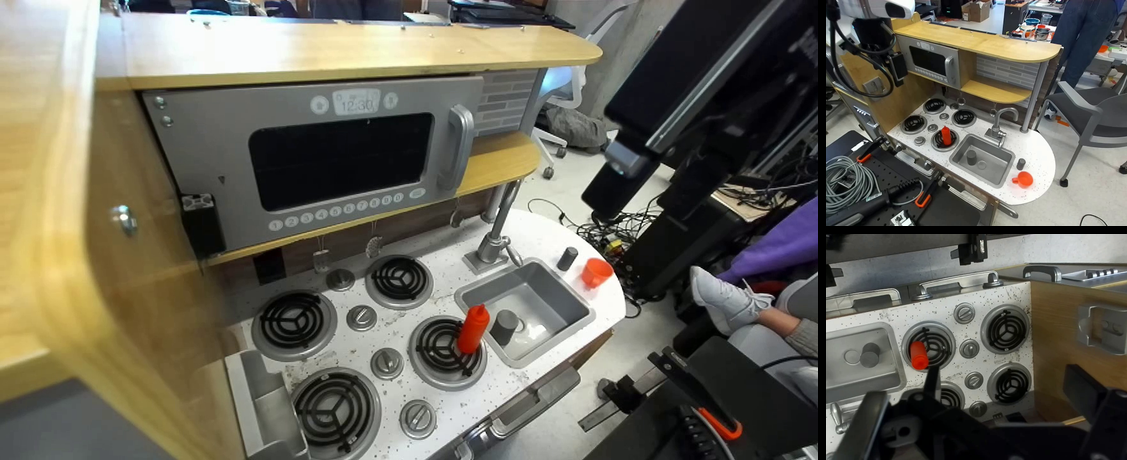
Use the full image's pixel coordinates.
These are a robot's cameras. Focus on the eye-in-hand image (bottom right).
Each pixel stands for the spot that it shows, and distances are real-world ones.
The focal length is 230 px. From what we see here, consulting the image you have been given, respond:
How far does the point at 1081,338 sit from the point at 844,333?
1.590 feet

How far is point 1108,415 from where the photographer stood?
0.092 m

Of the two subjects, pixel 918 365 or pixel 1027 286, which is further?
pixel 1027 286

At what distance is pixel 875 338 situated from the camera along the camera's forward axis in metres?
0.584

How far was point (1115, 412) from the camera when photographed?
0.094 m

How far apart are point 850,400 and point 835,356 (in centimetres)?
12.2

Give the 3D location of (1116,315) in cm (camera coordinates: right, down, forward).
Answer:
(20.8, -4.7, 35.4)

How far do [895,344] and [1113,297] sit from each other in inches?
17.46

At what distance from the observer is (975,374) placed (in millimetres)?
621

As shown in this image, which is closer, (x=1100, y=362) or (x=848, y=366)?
(x=1100, y=362)

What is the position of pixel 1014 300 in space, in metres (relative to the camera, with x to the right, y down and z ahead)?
(0.095, -0.115, 0.582)

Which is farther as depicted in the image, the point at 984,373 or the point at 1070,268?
the point at 1070,268

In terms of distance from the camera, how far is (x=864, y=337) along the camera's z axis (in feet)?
1.889

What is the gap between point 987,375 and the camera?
633 millimetres

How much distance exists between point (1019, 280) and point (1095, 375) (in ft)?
0.997

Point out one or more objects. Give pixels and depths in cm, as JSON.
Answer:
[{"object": "wooden panel", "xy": [1055, 337], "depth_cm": 52.9}]

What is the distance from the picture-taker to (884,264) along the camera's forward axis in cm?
94.5

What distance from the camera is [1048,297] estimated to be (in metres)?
0.521
